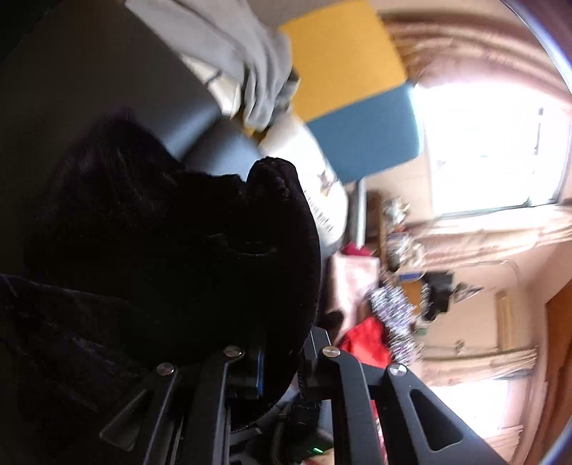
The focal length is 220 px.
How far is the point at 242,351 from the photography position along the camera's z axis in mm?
76

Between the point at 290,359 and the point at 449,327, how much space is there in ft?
10.63

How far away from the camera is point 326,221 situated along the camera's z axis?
72.6 centimetres

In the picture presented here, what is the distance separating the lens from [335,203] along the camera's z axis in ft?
2.49

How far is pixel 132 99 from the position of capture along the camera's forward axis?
0.16 metres

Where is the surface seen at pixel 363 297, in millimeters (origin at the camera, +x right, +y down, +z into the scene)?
(212, 124, 532)

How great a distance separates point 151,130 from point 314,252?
0.22 meters

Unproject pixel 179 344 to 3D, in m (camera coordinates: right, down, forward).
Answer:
(-0.057, 0.054, 0.108)

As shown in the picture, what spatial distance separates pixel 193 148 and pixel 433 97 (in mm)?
1145

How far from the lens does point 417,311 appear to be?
1.91m

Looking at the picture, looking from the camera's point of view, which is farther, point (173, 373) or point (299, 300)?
point (299, 300)

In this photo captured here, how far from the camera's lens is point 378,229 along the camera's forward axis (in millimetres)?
1223

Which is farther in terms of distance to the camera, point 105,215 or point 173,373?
point 105,215

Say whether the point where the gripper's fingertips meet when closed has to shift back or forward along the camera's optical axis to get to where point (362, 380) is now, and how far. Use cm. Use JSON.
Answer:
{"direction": "back", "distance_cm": 7.2}

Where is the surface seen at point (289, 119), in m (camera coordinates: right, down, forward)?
(0.029, -0.417, 0.623)

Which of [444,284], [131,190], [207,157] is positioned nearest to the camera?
[131,190]

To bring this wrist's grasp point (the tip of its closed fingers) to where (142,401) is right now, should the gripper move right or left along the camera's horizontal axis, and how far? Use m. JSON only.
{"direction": "left", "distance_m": 0.044}

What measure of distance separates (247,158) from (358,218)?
26.28 inches

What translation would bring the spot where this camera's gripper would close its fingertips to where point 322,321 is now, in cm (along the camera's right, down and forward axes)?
(9.0, 12.2, 32.8)

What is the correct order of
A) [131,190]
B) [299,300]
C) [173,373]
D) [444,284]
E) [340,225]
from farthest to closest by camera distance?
[444,284] → [340,225] → [131,190] → [299,300] → [173,373]

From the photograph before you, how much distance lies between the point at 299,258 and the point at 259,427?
0.21 meters

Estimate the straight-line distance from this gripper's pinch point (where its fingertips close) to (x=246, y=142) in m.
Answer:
0.27

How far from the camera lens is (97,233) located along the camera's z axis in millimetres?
107

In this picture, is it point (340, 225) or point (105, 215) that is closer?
point (105, 215)

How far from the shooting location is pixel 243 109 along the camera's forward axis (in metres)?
0.50

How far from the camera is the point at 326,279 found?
1.609 ft

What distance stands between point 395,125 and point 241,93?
1.986 ft
